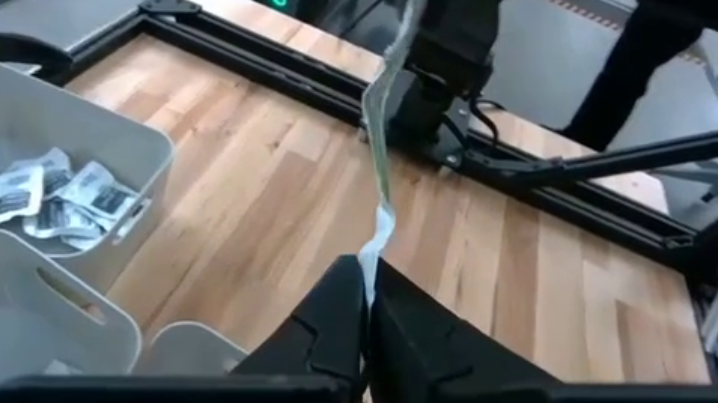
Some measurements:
distance from the surface at (122, 90) to the surface at (276, 349)? Answer in cm. Answer in JSON. Answer: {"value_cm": 53.3}
Next, the distance between the surface at (82, 109) and the surface at (529, 136). Answer in cm. Answer in JSON. Answer: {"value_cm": 56.1}
What's the depth to the surface at (378, 322)? Answer in cm. Answer in JSON. Answer: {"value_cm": 8.4}
